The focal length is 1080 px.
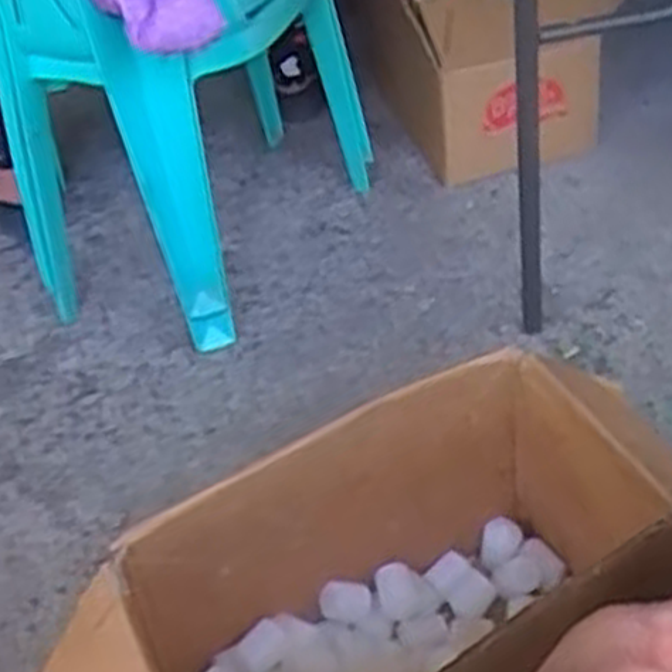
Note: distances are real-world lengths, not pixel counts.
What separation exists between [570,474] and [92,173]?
44.98 inches

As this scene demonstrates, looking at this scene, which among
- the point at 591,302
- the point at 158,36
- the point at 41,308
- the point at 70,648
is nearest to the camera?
the point at 70,648

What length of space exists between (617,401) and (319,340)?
559mm

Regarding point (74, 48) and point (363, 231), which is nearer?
point (74, 48)

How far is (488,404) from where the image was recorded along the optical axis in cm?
101.4

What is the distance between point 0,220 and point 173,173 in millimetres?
602

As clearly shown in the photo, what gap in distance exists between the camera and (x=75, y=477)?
1377mm

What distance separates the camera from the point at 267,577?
103.4cm

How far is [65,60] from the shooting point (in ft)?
4.275

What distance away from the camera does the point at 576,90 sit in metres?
1.624

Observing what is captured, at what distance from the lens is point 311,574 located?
3.472ft

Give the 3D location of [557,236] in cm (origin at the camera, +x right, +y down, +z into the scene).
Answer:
(32.7, -14.7, 157.1)

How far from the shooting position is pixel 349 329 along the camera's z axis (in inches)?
58.75

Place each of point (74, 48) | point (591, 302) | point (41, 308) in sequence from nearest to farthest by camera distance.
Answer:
1. point (74, 48)
2. point (591, 302)
3. point (41, 308)

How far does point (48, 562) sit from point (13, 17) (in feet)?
2.051

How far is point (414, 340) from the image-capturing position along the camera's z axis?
4.728 feet

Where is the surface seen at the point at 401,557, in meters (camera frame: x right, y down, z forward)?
(0.066, 0.218, 1.091)

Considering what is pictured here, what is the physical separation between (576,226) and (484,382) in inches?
25.32

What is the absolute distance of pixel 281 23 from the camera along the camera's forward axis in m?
1.311

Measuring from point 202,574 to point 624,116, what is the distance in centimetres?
111.3

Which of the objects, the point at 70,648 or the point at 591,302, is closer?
the point at 70,648

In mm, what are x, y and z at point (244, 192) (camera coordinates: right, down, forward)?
(-149, -235, 1765)

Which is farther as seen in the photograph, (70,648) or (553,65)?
(553,65)
